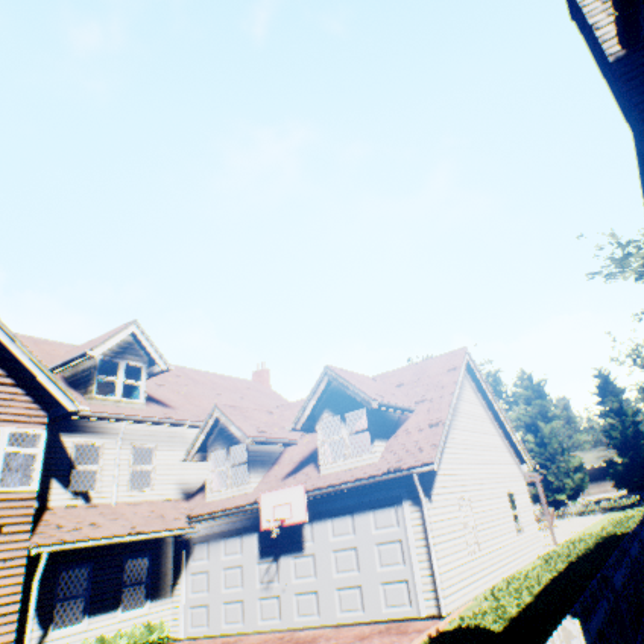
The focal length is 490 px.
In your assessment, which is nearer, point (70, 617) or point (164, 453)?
point (164, 453)

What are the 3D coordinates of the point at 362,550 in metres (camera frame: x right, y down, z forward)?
(1.28, 6.31, 14.39)

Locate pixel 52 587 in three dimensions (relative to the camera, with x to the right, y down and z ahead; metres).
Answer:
(-7.30, 7.23, 15.60)

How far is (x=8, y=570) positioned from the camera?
13851 millimetres

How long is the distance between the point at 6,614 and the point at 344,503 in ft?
27.6

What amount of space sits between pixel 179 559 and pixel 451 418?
1052 centimetres

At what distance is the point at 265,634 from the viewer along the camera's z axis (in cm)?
1562

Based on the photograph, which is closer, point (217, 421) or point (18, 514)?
point (18, 514)

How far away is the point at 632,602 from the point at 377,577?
7.59 m

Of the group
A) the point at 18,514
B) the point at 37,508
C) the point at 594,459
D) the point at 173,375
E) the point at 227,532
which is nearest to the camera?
the point at 18,514

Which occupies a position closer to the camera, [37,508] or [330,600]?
[330,600]

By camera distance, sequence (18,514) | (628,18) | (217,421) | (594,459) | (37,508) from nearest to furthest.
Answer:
(628,18)
(18,514)
(37,508)
(217,421)
(594,459)

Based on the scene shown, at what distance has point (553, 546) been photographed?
22496mm

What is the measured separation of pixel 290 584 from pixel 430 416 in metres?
6.37

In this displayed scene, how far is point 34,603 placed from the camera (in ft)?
46.3

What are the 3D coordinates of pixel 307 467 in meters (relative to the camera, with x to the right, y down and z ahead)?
(-0.31, 4.70, 16.97)

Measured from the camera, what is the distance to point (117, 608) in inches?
662

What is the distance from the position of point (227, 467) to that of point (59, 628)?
5922 mm

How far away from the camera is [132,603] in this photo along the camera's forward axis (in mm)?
17616

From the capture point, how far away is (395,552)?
1377cm

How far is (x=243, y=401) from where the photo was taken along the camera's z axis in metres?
26.5

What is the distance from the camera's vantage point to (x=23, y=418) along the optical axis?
15.0 m

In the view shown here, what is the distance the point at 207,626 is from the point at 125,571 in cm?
320
